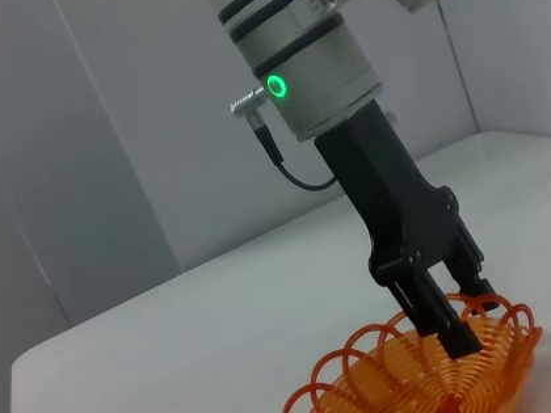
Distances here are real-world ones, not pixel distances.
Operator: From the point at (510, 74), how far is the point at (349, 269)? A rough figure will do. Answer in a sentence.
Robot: The actual distance between the point at (510, 74) and the point at (349, 269) is close to 30 cm.
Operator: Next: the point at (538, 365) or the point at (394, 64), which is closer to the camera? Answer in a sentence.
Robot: The nearer to the camera, of the point at (538, 365) and the point at (394, 64), is the point at (538, 365).
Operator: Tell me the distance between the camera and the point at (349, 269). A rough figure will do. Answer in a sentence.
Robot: The camera's distance to the point at (349, 269) comes out to 71 cm.
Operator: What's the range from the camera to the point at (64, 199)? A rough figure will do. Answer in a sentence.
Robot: The point at (64, 199) appears at a camera distance of 118 cm.
